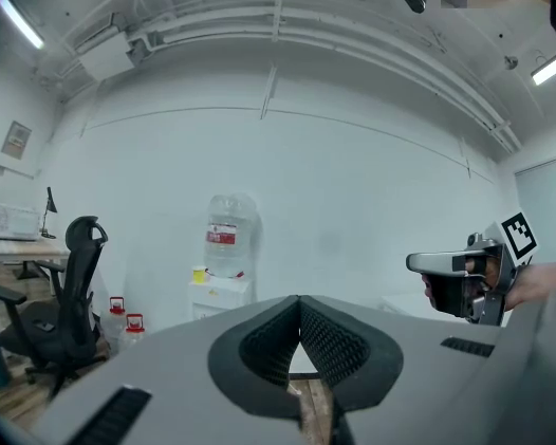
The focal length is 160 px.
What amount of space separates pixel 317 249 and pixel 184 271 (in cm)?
95.6

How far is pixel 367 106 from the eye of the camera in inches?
46.29

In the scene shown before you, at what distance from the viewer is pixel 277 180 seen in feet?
3.63

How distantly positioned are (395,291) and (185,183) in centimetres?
183.5

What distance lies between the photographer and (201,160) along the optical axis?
1.13 meters

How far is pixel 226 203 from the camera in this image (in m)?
0.85

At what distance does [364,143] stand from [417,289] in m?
1.34

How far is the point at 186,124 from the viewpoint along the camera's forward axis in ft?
3.83

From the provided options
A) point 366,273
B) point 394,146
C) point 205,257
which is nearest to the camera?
point 205,257

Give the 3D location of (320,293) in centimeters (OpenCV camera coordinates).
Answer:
(28.9, 49.4, 102.5)

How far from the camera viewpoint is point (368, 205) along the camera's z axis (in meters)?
1.08

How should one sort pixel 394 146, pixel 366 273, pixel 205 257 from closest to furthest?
pixel 205 257
pixel 366 273
pixel 394 146

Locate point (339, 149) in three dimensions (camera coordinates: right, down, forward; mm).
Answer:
(480, -580, 1128)

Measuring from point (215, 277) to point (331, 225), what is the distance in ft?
2.65

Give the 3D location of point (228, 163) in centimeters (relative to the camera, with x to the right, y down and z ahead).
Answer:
(-36.8, -43.4, 112.3)

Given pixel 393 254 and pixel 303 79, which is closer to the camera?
pixel 393 254

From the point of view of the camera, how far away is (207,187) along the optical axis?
110.6cm

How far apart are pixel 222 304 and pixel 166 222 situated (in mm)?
771

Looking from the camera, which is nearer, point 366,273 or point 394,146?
point 366,273

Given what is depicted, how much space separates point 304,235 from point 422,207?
110.5cm

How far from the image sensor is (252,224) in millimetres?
963

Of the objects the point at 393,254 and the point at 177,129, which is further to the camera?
the point at 177,129

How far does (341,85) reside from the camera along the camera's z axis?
3.947ft
